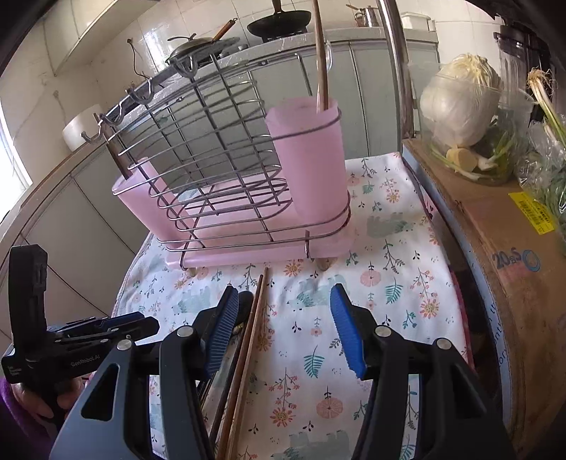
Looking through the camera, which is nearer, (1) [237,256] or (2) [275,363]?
(2) [275,363]

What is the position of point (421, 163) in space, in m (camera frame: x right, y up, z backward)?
(0.226, 0.116, -0.293)

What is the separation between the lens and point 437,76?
0.198m

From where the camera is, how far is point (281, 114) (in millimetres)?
150

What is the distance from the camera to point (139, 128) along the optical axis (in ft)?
2.637

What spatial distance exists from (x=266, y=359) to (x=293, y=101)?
246 mm

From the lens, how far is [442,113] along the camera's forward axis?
0.654 feet

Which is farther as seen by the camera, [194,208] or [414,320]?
[194,208]

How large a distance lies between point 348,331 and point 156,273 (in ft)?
1.123

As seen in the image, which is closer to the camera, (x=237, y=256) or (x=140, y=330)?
(x=140, y=330)

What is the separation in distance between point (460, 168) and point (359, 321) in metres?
0.296

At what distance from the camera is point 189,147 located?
88.4 centimetres

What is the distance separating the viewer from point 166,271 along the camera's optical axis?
1.042 ft

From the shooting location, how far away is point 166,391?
0.147 feet

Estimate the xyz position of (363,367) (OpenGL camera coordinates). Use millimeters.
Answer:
(28, -48, -64)

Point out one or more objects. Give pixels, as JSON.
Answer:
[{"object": "brown cardboard box", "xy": [512, 255]}]

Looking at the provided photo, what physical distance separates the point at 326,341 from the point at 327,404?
64 millimetres

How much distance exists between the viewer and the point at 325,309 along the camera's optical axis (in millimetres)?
211
